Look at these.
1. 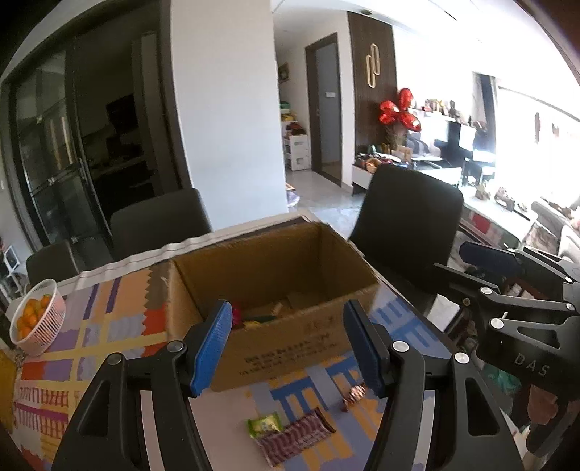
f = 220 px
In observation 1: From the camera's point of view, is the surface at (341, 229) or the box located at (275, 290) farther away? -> the surface at (341, 229)
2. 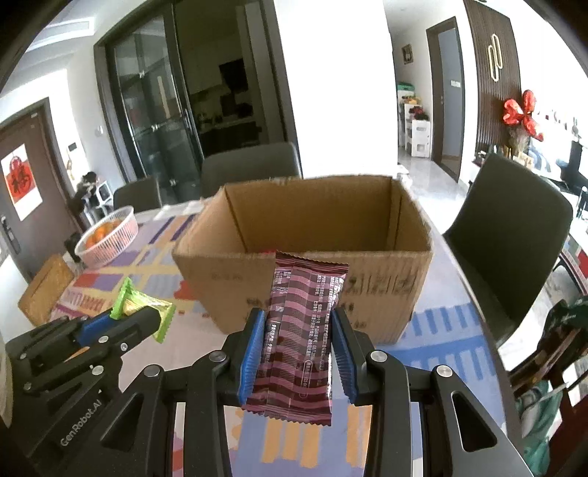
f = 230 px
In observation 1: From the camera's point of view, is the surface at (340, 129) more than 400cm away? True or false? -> false
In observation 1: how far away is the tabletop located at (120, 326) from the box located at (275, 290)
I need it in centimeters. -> approximately 34.8cm
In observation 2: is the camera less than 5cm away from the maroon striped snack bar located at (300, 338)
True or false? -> false
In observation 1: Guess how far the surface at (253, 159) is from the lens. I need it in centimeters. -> approximately 128.7cm
